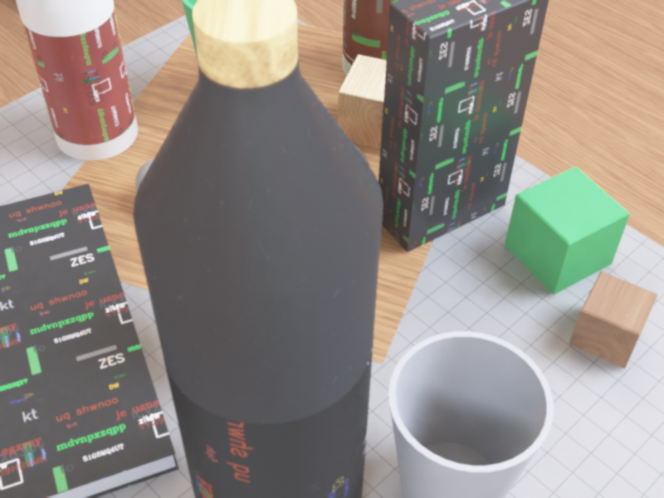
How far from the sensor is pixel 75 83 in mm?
623

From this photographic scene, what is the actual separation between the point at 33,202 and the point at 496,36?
1.066 ft

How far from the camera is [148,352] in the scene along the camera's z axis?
1.849ft

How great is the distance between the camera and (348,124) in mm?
678

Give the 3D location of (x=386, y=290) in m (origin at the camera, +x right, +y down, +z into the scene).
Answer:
(0.035, 0.027, 0.597)

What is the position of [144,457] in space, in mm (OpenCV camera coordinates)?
(-101, 113, 495)

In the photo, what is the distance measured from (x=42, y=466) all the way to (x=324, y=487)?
173 mm

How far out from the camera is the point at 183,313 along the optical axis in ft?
1.028

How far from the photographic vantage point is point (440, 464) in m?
0.416

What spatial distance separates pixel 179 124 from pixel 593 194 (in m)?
0.363

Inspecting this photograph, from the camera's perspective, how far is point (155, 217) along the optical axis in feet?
0.994

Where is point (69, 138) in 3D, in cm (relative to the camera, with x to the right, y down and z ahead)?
(-19.0, -8.0, 66.3)

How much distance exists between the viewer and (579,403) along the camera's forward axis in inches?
21.33

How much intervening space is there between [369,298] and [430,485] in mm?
146

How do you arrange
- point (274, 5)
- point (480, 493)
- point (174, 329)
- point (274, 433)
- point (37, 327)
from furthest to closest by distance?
1. point (37, 327)
2. point (480, 493)
3. point (274, 433)
4. point (174, 329)
5. point (274, 5)

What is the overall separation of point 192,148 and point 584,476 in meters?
0.330

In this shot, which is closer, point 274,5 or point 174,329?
point 274,5

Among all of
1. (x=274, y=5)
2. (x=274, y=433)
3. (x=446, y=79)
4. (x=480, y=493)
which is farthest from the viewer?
(x=446, y=79)

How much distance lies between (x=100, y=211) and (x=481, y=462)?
1.028ft

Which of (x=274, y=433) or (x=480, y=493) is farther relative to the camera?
(x=480, y=493)

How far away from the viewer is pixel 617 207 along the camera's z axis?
57.8 cm

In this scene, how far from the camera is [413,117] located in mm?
537

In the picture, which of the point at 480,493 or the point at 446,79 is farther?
the point at 446,79
